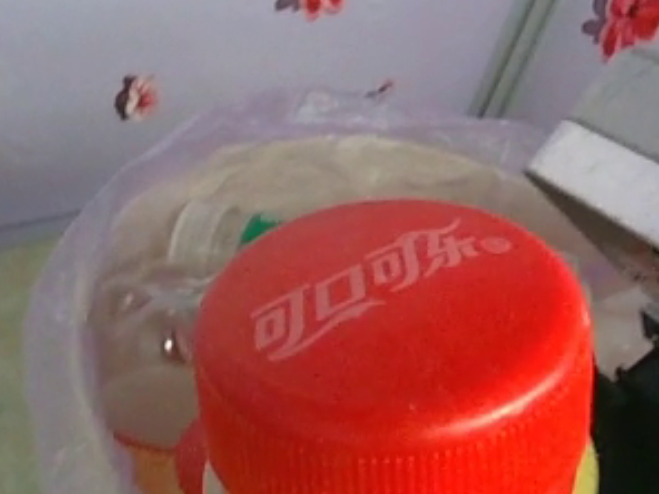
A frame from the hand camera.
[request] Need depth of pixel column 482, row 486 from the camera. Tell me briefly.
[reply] Looks like 2.4 inches.
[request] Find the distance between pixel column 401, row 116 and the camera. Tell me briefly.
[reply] Looks like 15.8 inches.
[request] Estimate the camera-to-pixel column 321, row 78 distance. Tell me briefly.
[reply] Maybe 33.2 inches.
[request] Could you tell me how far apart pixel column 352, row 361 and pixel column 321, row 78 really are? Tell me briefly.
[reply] Approximately 31.5 inches.
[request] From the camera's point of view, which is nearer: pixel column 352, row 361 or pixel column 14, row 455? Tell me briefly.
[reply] It looks like pixel column 352, row 361 is nearer.
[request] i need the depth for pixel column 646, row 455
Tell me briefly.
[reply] The camera is 7.2 inches from pixel column 646, row 455.
